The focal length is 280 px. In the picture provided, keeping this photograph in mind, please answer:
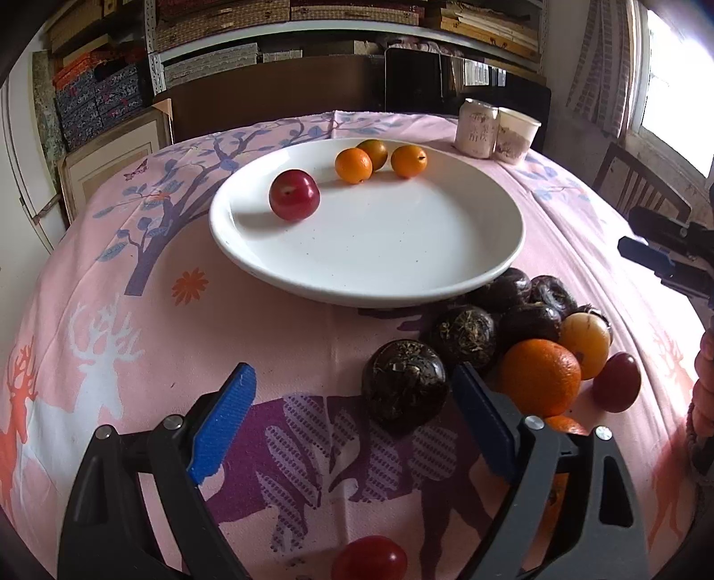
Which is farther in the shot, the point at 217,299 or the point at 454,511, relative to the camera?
the point at 217,299

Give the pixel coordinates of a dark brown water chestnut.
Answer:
(404, 386)

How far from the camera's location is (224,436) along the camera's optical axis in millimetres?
78

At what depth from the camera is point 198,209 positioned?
0.807 ft

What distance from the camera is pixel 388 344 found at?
0.430 feet

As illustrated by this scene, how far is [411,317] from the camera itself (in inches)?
6.48

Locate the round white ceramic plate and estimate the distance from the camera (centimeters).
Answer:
[379, 272], 17.8 centimeters

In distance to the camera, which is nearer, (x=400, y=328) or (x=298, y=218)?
(x=400, y=328)

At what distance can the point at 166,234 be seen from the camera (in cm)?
22.1

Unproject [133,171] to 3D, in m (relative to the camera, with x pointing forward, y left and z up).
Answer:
(0.361, 0.424, 0.235)

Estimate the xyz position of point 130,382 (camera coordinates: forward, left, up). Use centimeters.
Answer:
(12.6, 14.3, -5.7)

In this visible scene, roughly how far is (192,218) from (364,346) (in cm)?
21.4

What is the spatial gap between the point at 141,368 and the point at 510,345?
0.723 ft

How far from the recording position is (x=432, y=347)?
137mm

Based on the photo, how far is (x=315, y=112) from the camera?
0.913 m

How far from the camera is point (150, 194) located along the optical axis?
0.284m

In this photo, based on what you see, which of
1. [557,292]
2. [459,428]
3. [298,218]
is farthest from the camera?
[298,218]

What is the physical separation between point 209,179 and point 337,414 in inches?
12.38

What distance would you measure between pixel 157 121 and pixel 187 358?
110.0cm
